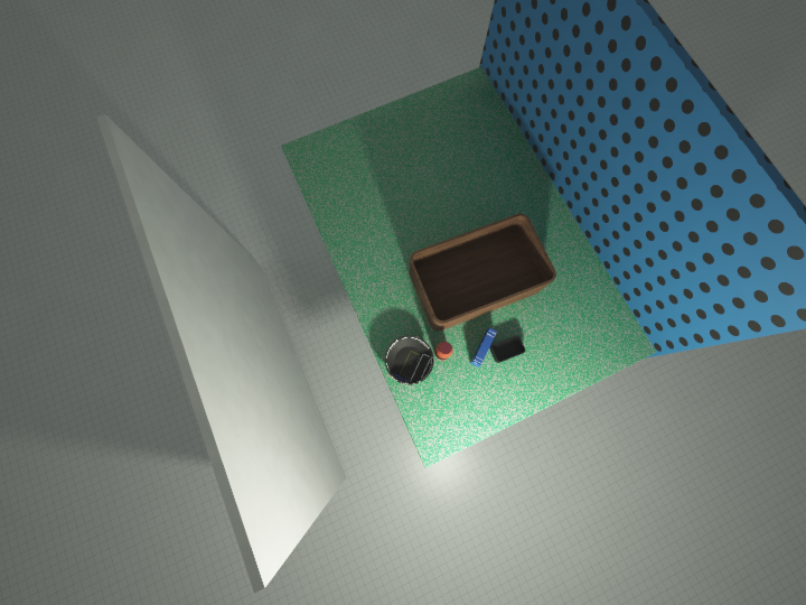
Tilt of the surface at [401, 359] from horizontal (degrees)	1
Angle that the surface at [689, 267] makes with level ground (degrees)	90
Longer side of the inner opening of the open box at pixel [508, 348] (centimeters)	8.0
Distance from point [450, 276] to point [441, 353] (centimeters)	24.5
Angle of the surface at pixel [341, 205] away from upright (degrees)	90
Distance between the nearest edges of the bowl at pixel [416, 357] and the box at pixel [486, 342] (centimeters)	10.2
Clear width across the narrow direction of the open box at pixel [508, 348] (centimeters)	4.6
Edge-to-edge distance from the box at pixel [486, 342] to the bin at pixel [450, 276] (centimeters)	4.4
